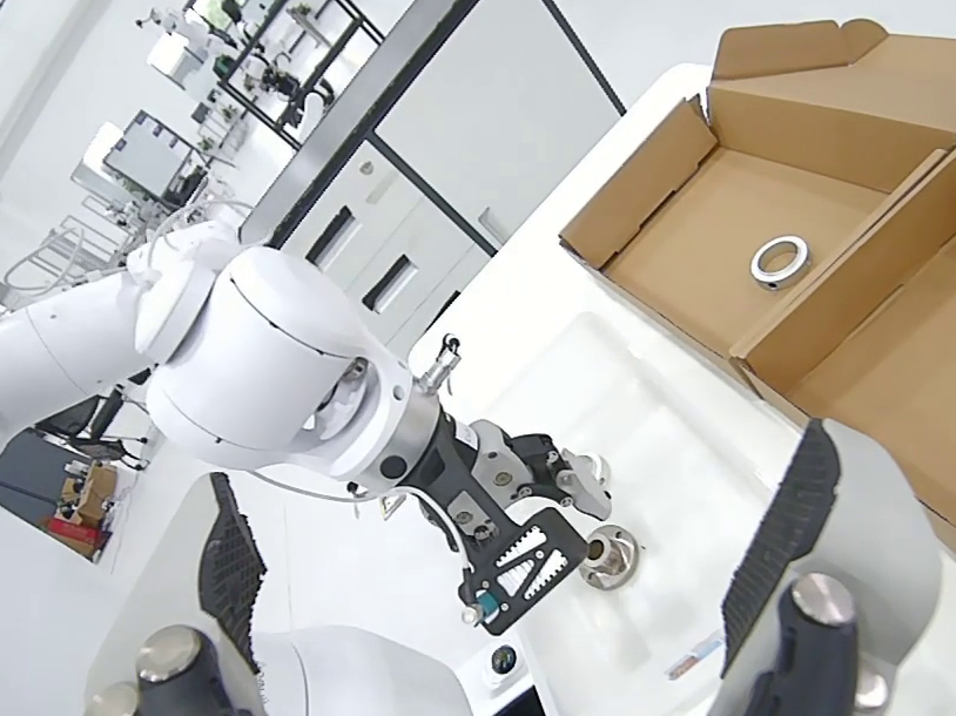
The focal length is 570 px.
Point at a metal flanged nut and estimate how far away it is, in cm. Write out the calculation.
Location: (772, 279)
Edge pixels: (754, 279), (804, 242)
Apparent size = √((804 − 754)² + (279 − 242)²) = 62 px
Physical size ≈ 5.7 cm
Distance from the camera = focal length × physical size / apparent size = 570 × 5.7 / 62 = 52.4 cm
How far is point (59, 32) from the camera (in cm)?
455.2
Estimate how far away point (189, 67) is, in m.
4.771
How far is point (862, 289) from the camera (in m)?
0.409
